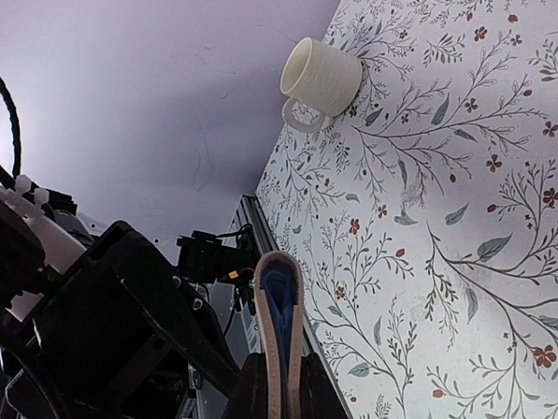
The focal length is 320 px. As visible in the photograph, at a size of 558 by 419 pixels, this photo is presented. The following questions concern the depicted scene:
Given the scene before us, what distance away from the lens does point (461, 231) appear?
0.741 feet

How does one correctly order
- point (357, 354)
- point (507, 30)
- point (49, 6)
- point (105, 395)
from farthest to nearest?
1. point (49, 6)
2. point (357, 354)
3. point (507, 30)
4. point (105, 395)

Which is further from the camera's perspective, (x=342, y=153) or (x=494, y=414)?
(x=342, y=153)

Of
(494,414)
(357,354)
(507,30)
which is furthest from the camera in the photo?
(357,354)

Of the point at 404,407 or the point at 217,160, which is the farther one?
the point at 217,160

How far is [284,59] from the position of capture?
636mm

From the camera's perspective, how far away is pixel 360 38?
0.439 m

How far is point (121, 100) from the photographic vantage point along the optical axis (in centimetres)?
59.4

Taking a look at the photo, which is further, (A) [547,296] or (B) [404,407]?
(B) [404,407]

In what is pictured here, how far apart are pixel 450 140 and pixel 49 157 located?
0.773 meters

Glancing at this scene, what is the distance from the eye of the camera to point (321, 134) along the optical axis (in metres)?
0.483

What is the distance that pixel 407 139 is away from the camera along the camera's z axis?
1.003ft

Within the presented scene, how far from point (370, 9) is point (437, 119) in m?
0.280

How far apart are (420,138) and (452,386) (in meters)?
0.227

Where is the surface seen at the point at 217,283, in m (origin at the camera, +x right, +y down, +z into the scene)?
(-0.157, 0.190, 0.790)

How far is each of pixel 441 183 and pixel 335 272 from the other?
0.168m

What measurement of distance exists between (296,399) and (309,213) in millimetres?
390

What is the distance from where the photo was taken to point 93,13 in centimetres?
48.4

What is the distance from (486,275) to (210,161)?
62.3 centimetres

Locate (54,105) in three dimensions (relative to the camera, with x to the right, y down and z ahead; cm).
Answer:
(-49.1, -22.5, 55.2)

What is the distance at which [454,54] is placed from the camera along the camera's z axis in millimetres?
260

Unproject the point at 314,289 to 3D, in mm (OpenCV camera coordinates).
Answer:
(45, 102, 397)

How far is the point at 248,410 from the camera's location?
0.206 feet
